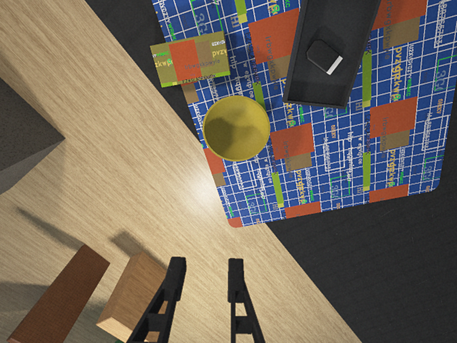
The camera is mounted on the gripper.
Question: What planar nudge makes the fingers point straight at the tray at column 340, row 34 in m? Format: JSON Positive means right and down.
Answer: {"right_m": 0.159, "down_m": -0.119}

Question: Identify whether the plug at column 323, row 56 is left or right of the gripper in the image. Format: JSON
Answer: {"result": "right"}

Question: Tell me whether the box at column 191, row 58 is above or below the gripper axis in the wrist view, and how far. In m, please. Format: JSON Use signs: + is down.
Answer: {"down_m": -0.090}

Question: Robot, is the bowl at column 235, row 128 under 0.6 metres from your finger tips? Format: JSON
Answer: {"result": true}

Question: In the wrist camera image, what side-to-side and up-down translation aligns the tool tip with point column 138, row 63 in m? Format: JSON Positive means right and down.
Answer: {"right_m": -0.127, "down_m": -0.083}

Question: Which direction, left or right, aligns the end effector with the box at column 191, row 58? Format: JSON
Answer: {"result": "left"}

